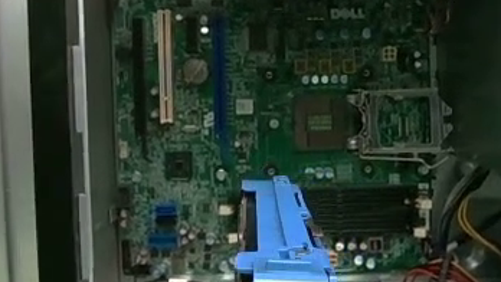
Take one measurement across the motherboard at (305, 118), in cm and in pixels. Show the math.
Actual span ≈ 24.5 cm
Edge pixels: (117, 123), (442, 116)
Apparent span = sqrt((442 - 117)^2 + (123 - 116)^2) = 325 px
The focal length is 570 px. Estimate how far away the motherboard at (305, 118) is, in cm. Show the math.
Depth = focal length * actual span / apparent span = 570 * 24.5 / 325 = 43.0 cm
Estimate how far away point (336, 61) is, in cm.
43.8
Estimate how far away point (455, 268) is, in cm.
41.0
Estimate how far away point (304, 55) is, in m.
0.438
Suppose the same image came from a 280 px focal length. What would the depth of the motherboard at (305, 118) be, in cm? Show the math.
Depth = focal length * actual span / apparent span = 280 * 24.5 / 325 = 21.1 cm
